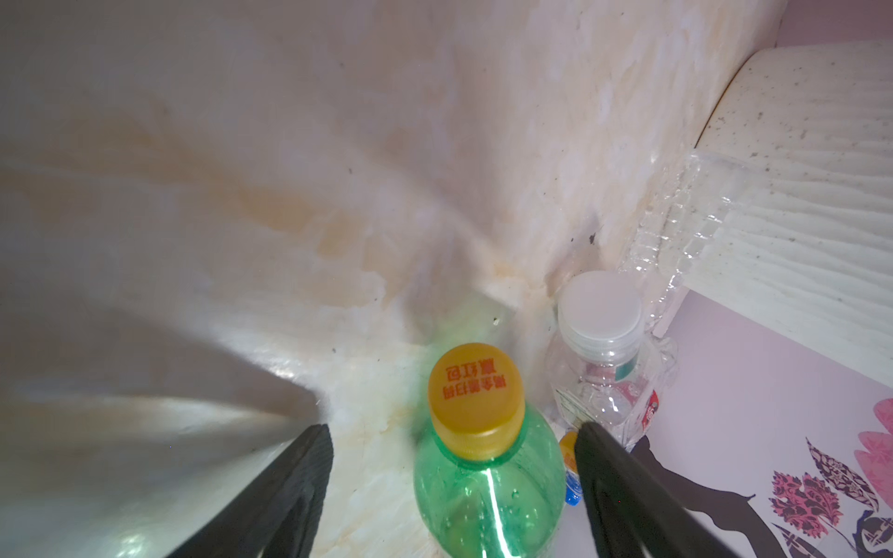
**Question:** If a grayscale depth render shows close things white and distant things black, which would be whiter, the white cap seen at 600,303 or the yellow cap seen at 476,388?
**Answer:** the yellow cap

**Question:** If they were matching objects, which would take up fewer pixels in this wrist-camera shot, the white cap seen at 600,303 or the yellow cap seen at 476,388?
**Answer:** the white cap

